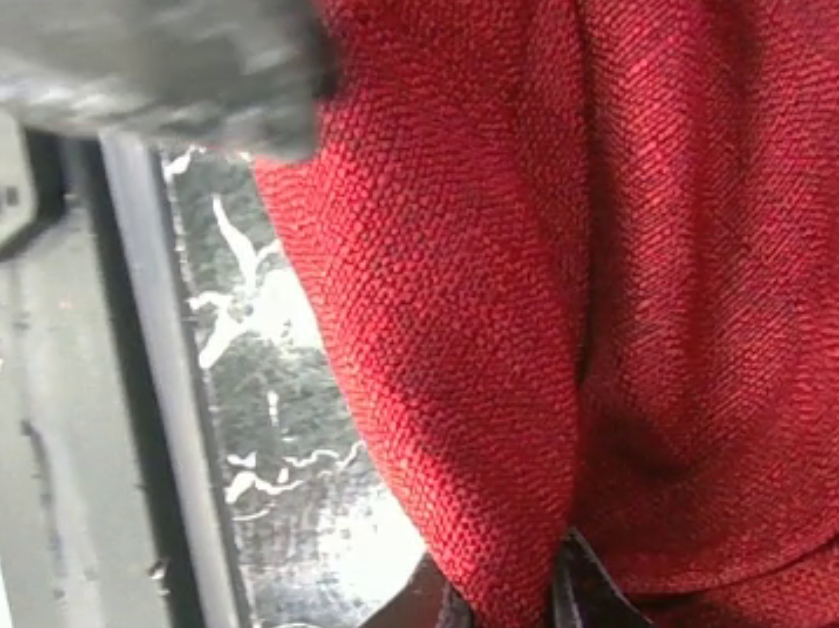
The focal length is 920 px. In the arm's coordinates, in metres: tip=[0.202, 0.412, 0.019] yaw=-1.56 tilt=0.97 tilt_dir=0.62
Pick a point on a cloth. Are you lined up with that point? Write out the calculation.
Cloth: pixel (790, 237)
Going straight down, the gripper lands at: (532, 537)
Error right in the image ≈ 0.044 m
Error up in the image ≈ 0.046 m
Image right, in the arm's axes = (cos(yaw), sin(yaw)) = (cos(-1.56), sin(-1.56)) = (0.011, -1.000)
Image up, in the arm's axes = (-sin(yaw), cos(yaw)) = (1.000, 0.011)
Move = error right × image right + error up × image up = 0.044 × (0.011, -1.000) + 0.046 × (1.000, 0.011) = (0.046, -0.043) m
Goal = tip + move = (0.202, 0.412) + (0.046, -0.043) = (0.248, 0.369) m
Distance to move = √(0.046² + (-0.043)²) = 0.063 m
Lined up (within 0.02 m)? 0.063 ≥ 0.02, so no
